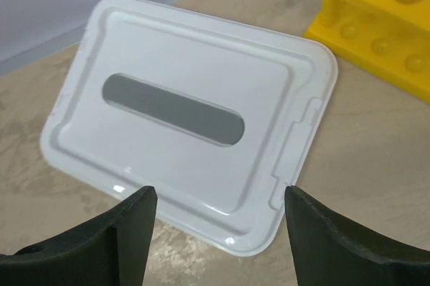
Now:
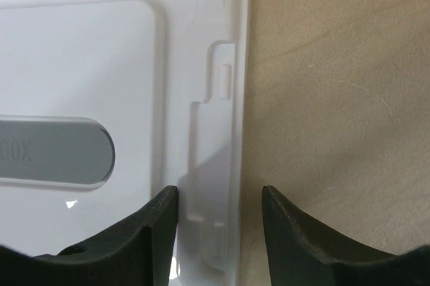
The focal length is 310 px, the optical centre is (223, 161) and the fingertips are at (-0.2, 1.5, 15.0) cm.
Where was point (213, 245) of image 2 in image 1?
[277, 194]
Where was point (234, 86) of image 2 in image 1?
[315, 120]
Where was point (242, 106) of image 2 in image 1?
[315, 131]
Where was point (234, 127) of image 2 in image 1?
[308, 140]
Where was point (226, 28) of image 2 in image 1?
[320, 92]
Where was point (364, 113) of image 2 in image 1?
[376, 156]
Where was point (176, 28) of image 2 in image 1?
[295, 83]
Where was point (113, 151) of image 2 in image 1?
[242, 132]
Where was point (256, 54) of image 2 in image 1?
[331, 109]
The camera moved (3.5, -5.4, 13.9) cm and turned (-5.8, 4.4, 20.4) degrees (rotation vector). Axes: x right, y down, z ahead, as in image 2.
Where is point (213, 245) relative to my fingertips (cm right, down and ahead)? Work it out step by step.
Same point in image 1: (277, 194)
Lens distortion: small
Corrected for the turn = (277, 194) rotated by (5.8, -4.4, -20.4) degrees = (256, 147)
Parallax in y = 147 - 245 = -98 px
Pixels from centre = 147 - 161 = -14 px
Depth = (focal length × move down - pixels from centre × move ahead) / parallax = (310 × (-5.4) - (-14) × 13.9) / (-98) = (-1674 - (-194.6)) / (-98) = -1479.4 / (-98) = 15.1 cm
Right of the camera = (x - centre x) × depth / focal length = (213 - 223) × 15.1 / 310 = -0.5 cm
Down from the camera = (y - centre y) × depth / focal length = (245 - 161) × 15.1 / 310 = 4.1 cm
Offset = (right, down, depth) - fingertips = (-0.5, 4.1, 15.1) - (-0.2, 1.5, 15.0) = (-0.3, 2.6, 0.1) cm
Between the fingers? maybe
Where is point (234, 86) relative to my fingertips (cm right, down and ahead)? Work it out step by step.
Same point in image 1: (315, 120)
Lens distortion: small
Corrected for the turn = (315, 120) rotated by (5.8, -4.4, -20.4) degrees = (266, 63)
Parallax in x = 266 - 234 = 32 px
Pixels from centre = 266 - 223 = 43 px
Depth = (focal length × move right - pixels from centre × move ahead) / parallax = (310 × 3.5 - 43 × 13.9) / 32 = (1085 - 597.7) / 32 = 487.3 / 32 = 15.2 cm
Right of the camera = (x - centre x) × depth / focal length = (234 - 223) × 15.2 / 310 = 0.5 cm
Down from the camera = (y - centre y) × depth / focal length = (86 - 161) × 15.2 / 310 = -3.7 cm
Offset = (right, down, depth) - fingertips = (0.5, -3.7, 15.2) - (-0.2, 1.5, 15.0) = (0.7, -5.2, 0.2) cm
Between the fingers? no
